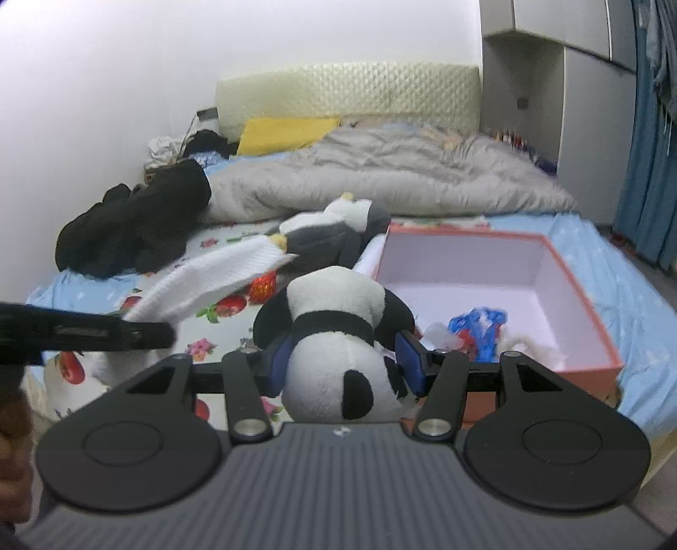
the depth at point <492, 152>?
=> That's 117.2 cm.
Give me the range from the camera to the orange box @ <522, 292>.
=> Approximately 54.5 cm.
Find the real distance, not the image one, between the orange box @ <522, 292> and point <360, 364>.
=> About 55.6 cm.
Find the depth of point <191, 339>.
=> Its depth is about 50.2 cm.
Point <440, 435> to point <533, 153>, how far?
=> Just about 221.6 cm.
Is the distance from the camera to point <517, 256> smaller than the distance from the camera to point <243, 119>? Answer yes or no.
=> yes
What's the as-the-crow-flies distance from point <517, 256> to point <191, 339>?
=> I get 62.1 cm.
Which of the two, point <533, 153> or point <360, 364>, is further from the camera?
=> My answer is point <533, 153>.
